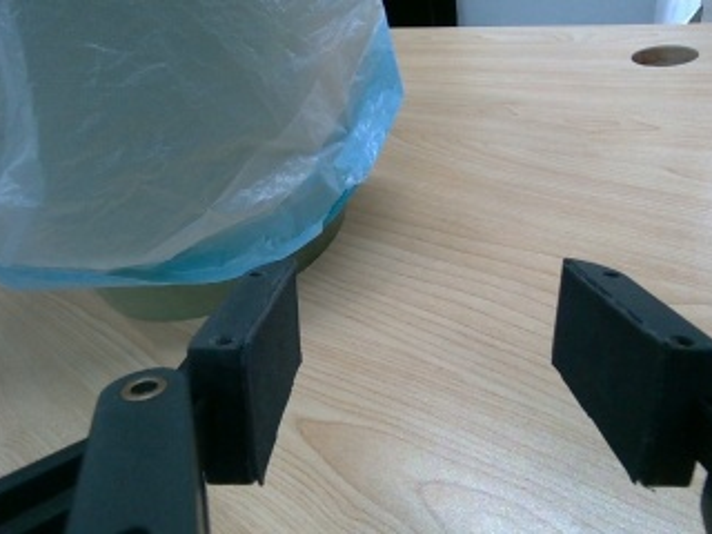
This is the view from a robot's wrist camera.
The distance from the camera to the bag @ [139, 121] is 16.7 centimeters.
Of the pair the spot at [159, 121] and the spot at [372, 214], the one farther out is the spot at [372, 214].
From the viewpoint of this photo, the spot at [406, 172] is 33.2 centimeters away.
Between the bag @ [139, 121] and the spot at [132, 221], the distance is 3.7 centimeters.
The z-distance from the camera to the spot at [261, 70] is 17.7 centimeters.
